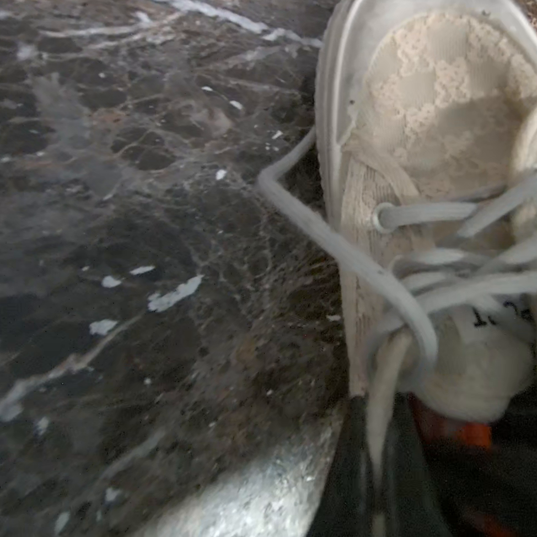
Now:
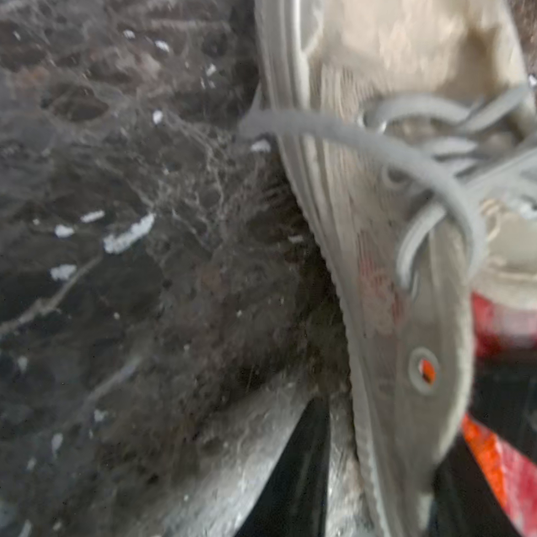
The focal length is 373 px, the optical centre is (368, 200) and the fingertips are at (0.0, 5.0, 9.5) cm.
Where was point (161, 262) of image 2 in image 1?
[201, 328]
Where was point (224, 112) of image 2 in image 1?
[282, 178]
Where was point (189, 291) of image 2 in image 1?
[224, 363]
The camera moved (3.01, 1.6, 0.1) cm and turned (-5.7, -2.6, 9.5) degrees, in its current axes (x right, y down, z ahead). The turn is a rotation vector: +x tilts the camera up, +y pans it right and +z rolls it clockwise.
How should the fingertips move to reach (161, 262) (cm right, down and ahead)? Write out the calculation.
In image 1: (201, 328)
Lens distortion: small
Without the rotation = (201, 328) rotated by (5.7, 2.6, -9.5) degrees = (245, 309)
Shift in x = 245 - 161 = 84 px
Pixels from centre = 245 - 368 = -123 px
Depth = (focal length · move right - pixels from centre · move ahead) / shift = (373 · 3.01 - (-123) · 0.1) / 84 = (1122.73 - (-12.3)) / 84 = 1135.03 / 84 = 13.5 cm
Right of the camera = (x - centre x) · depth / focal length = (161 - 368) · 13.5 / 373 = -7.5 cm
Down from the camera = (y - centre y) · depth / focal length = (262 - 200) · 13.5 / 373 = 2.2 cm
From the fingertips = (right, down, depth) - fingertips = (-7.5, 2.2, 13.5) - (0.0, 5.0, 9.5) = (-7.5, -2.8, 4.0) cm
Between the fingers? no
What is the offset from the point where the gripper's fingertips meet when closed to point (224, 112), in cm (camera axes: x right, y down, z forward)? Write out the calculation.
In image 1: (282, 178)
Lens distortion: small
Without the rotation = (282, 178) rotated by (5.7, 2.6, -9.5) degrees = (293, 154)
Shift in x = 293 - 224 = 69 px
Pixels from centre = 293 - 368 = -75 px
Depth = (focal length · move right - pixels from centre · move ahead) / shift = (373 · 3.01 - (-75) · 0.1) / 69 = (1122.73 - (-7.5)) / 69 = 1130.23 / 69 = 16.4 cm
Right of the camera ≈ -6.3 cm
Down from the camera ≈ -3.6 cm
From the fingertips = (right, down, depth) - fingertips = (-6.3, -3.6, 16.4) - (0.0, 5.0, 9.5) = (-6.3, -8.6, 6.9) cm
Between the fingers? no
